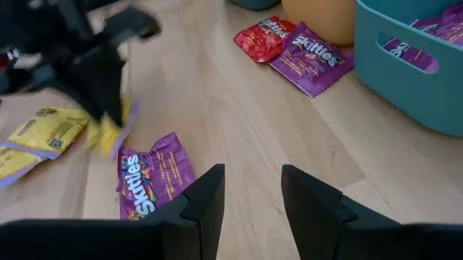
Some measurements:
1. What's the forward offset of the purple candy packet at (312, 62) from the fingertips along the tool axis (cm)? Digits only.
16.3
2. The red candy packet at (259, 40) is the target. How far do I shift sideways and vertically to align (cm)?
right by 2.2 and up by 5.9
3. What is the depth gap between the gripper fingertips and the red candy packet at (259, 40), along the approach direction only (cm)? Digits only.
22.4
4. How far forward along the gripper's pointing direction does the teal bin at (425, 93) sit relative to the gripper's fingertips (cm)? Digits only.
7.0
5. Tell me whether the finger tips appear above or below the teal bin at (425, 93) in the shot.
below
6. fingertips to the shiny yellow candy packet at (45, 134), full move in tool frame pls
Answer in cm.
left by 22.0, down by 3.9 and forward by 14.6
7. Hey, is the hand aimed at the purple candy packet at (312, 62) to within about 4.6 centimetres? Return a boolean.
false
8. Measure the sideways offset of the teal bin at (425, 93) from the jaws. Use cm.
right by 12.5
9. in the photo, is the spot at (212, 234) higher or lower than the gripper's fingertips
lower
